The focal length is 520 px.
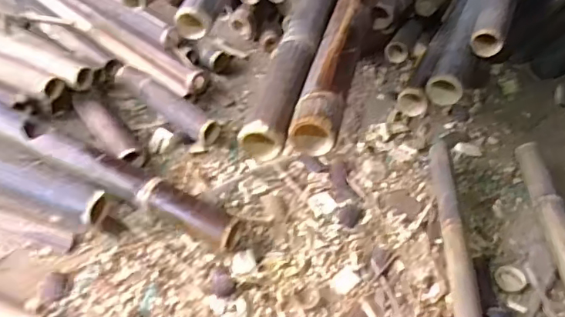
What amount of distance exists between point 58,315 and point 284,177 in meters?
0.441

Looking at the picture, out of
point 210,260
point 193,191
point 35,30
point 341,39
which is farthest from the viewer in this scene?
point 35,30

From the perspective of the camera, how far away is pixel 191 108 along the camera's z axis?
42.83 inches

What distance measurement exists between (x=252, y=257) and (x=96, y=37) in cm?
68.4

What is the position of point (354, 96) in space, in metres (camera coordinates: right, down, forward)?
(0.175, -0.150, 1.240)

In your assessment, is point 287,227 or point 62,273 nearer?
point 62,273

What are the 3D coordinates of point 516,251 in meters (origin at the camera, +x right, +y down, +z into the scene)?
(0.419, 0.166, 0.920)

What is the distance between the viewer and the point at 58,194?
83.3 cm

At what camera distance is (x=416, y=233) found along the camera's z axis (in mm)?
920

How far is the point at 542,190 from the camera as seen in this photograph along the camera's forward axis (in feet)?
3.216

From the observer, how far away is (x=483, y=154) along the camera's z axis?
1.104 meters

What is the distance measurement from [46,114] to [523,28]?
45.40 inches

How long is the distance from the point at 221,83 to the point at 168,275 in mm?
533

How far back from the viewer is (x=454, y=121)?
118.4 centimetres

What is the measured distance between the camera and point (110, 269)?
0.836 m

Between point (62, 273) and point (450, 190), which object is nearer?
point (62, 273)

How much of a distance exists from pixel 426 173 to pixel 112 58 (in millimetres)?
737

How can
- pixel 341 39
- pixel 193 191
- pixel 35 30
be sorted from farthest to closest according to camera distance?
1. pixel 35 30
2. pixel 193 191
3. pixel 341 39

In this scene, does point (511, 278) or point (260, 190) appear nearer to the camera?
point (511, 278)

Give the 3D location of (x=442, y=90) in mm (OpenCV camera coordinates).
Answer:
(313, -133, 998)

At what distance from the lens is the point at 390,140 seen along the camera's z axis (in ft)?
3.639

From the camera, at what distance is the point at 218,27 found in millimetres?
1324

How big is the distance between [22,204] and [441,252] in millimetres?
715
